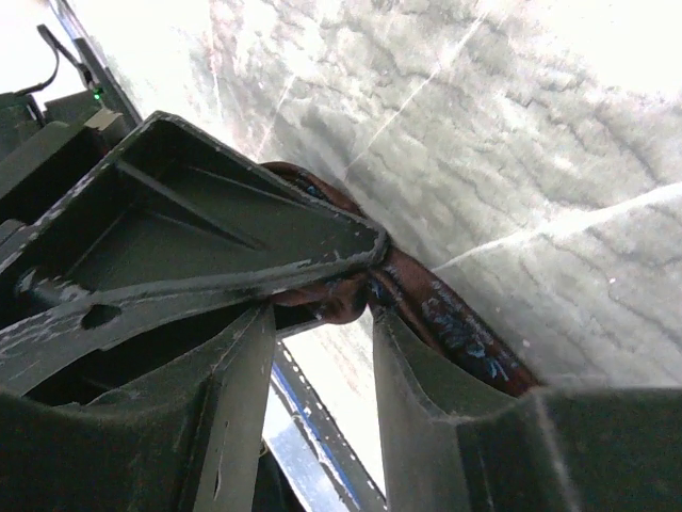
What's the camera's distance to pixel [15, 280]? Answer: It's roughly 11.0 centimeters from the lens.
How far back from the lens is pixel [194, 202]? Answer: Maybe 14.3 centimeters.
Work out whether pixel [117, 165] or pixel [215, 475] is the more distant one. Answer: That's pixel [117, 165].
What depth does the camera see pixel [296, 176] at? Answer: I'd estimate 16.3 centimeters.
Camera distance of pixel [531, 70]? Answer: Looks like 7.9 centimeters.
